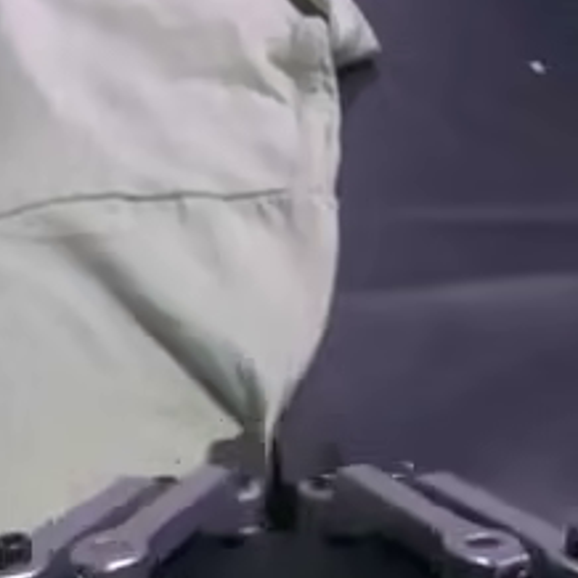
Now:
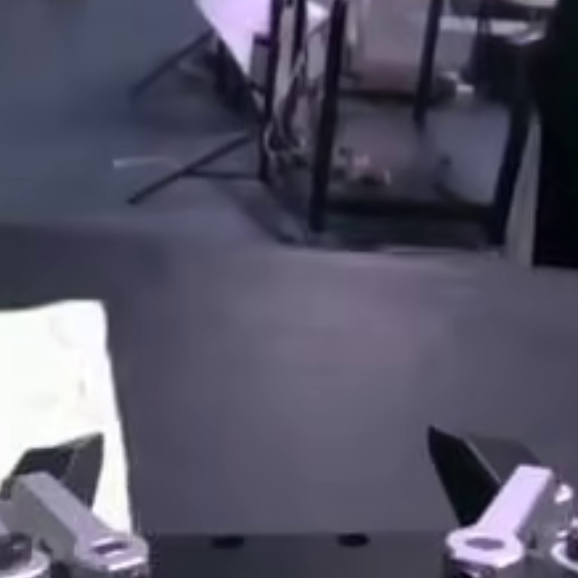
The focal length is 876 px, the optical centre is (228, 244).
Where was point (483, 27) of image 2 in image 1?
out of view
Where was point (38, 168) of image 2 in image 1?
out of view
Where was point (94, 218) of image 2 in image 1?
out of view
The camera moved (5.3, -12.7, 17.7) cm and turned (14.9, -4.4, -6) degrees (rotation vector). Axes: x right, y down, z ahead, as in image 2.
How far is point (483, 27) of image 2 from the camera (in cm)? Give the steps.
Same point in image 1: out of view, so can't triangulate
Depth ≈ 375.2 cm
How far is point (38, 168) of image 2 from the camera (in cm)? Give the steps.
Same point in image 1: out of view, so can't triangulate
Depth ≈ 268.6 cm
